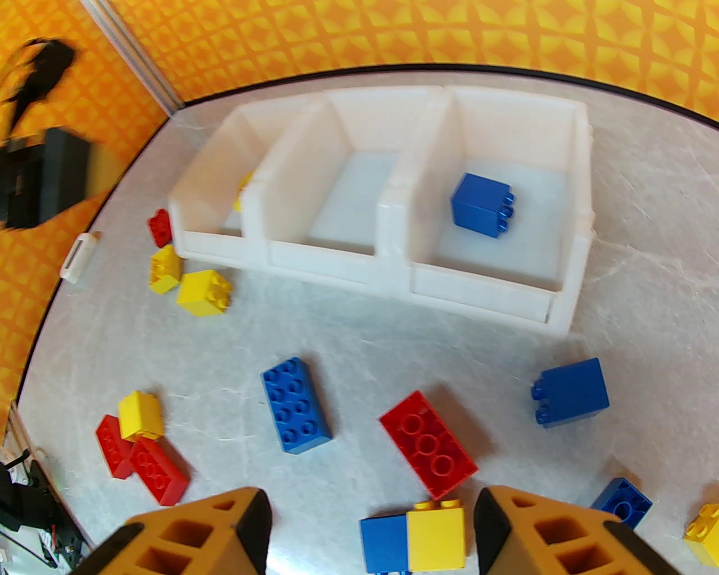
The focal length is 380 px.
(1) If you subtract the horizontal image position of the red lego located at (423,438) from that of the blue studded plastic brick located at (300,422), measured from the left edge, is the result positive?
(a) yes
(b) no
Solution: (b)
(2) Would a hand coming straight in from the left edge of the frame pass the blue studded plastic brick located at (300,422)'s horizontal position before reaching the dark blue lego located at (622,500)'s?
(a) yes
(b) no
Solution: (a)
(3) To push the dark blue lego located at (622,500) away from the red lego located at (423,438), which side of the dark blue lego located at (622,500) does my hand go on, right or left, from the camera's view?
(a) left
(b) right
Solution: (a)
